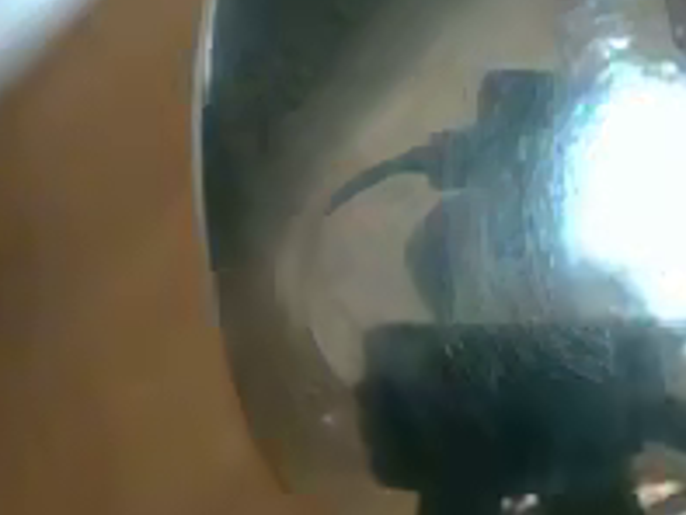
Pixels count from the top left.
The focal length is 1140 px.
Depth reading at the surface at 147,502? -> Measured from the camera, the surface at 147,502 is 33.9 cm away.
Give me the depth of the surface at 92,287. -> The surface at 92,287 is at a depth of 35.0 cm.
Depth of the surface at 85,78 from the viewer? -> The camera's distance to the surface at 85,78 comes out to 35.4 cm.
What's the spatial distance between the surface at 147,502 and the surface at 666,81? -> The direct distance between the surface at 147,502 and the surface at 666,81 works out to 28.3 cm.
